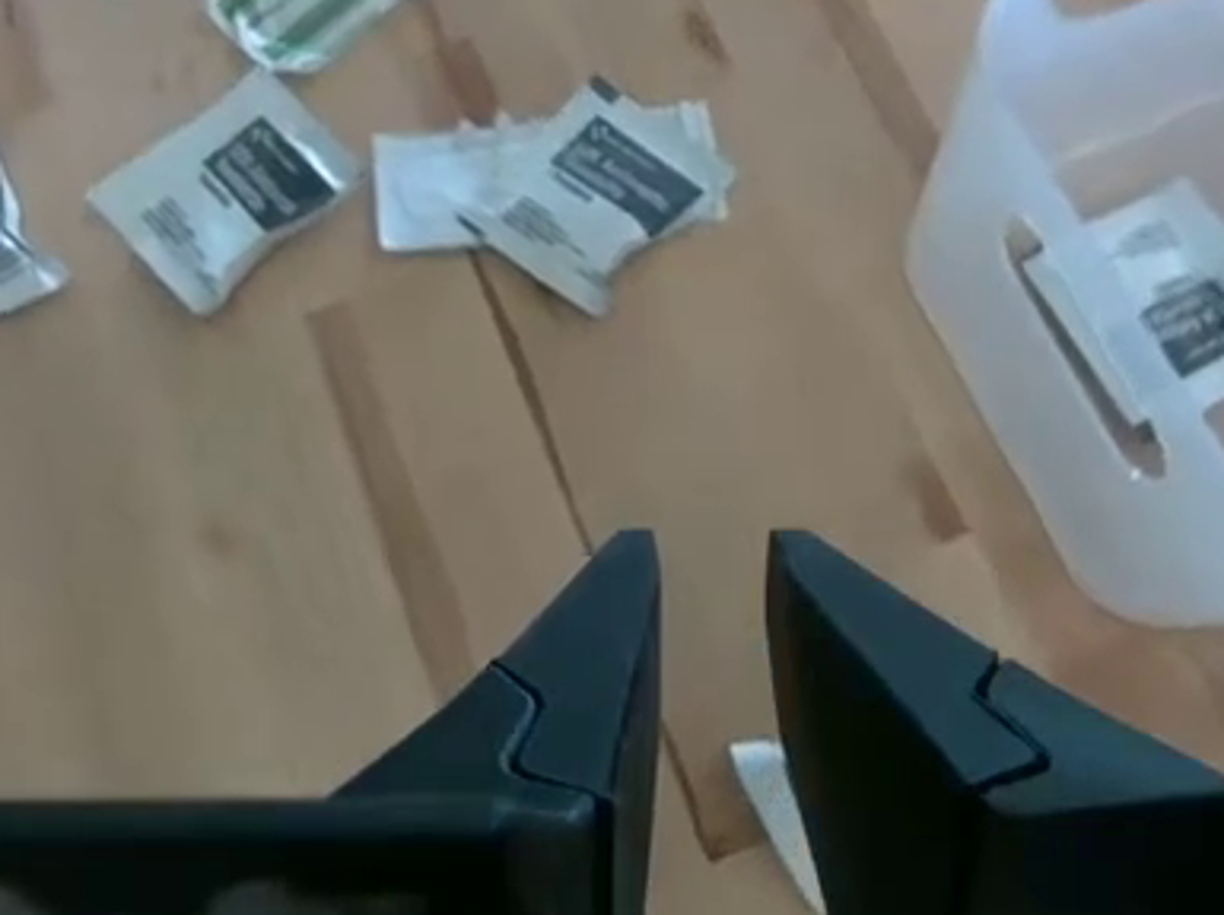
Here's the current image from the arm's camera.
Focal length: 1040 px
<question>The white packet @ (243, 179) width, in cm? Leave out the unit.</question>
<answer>5.7</answer>
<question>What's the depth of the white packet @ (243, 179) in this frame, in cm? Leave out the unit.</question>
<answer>26.6</answer>
